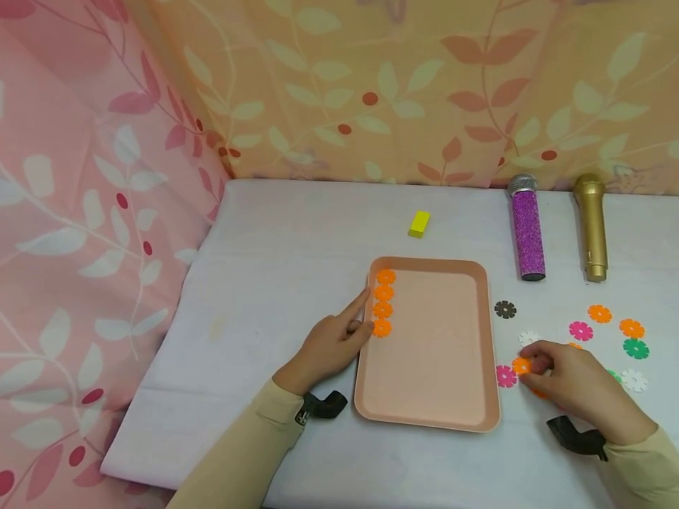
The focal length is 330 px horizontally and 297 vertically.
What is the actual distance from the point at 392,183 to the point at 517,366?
1.456ft

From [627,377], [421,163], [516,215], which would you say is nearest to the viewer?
[627,377]

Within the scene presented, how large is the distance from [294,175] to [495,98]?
1.354 feet

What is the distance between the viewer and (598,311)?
1.631ft

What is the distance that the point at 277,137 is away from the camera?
2.038 ft

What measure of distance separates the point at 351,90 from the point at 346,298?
37.1cm

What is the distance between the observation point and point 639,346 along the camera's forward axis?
461mm

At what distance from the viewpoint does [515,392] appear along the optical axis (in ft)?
1.49

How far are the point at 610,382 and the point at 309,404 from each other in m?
0.36

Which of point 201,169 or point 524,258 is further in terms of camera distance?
point 201,169

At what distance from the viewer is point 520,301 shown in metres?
0.53

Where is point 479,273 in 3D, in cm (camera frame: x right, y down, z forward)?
(22.4, 3.4, 52.0)

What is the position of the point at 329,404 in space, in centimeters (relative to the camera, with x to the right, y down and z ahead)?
(-1.3, 22.4, 44.8)

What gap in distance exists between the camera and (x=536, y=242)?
537mm

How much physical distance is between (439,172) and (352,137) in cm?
18.9

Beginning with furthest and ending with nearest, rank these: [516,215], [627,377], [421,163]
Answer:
[421,163]
[516,215]
[627,377]

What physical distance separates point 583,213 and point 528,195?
10.3 centimetres

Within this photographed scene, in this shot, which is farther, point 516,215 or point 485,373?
point 516,215

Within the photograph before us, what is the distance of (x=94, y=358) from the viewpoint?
445 mm

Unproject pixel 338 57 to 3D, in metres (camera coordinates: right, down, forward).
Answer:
(-0.001, -0.309, 0.469)

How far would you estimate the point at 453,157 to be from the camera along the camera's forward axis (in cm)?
59.7

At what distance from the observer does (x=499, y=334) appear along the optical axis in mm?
501
